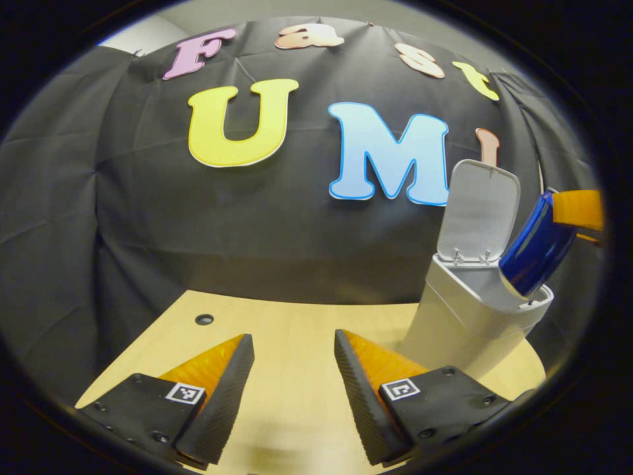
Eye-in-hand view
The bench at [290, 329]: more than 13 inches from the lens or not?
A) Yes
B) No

A

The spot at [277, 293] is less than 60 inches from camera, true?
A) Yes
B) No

A

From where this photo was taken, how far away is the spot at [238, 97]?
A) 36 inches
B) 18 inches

B

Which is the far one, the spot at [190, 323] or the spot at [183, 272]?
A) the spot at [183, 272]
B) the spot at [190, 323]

A

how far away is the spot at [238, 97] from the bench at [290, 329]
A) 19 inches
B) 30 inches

B

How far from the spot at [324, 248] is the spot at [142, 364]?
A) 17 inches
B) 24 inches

B

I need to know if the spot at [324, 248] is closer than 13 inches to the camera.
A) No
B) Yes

A

